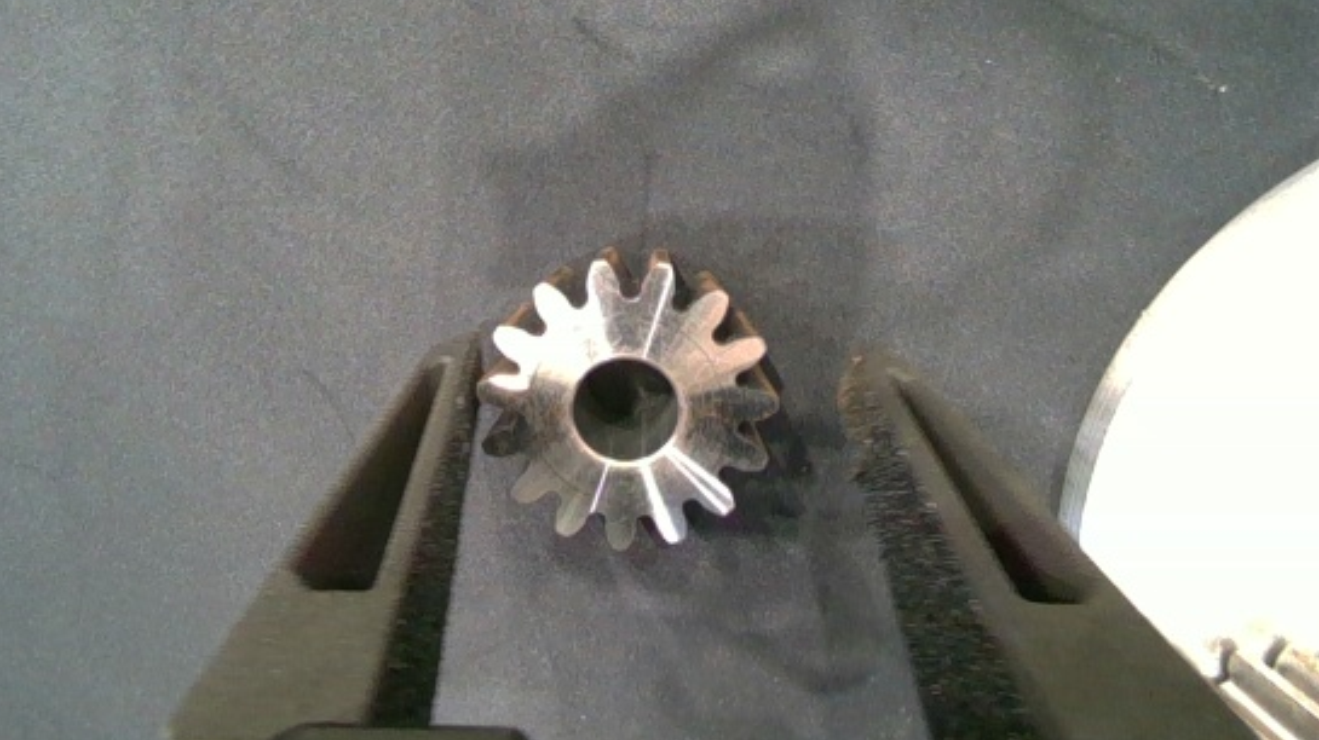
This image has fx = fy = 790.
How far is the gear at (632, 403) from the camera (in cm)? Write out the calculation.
Physical size: about 4.2 cm
Edges: (588, 266), (677, 540)
Size in pixels = sqrt((677 - 588)^2 + (540 - 266)^2) = 288 px
Distance = focal length * physical size / size in pixels = 790 * 4.2 / 288 = 11.5 cm
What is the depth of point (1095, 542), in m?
0.128
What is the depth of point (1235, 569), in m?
0.127
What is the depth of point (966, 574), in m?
0.081
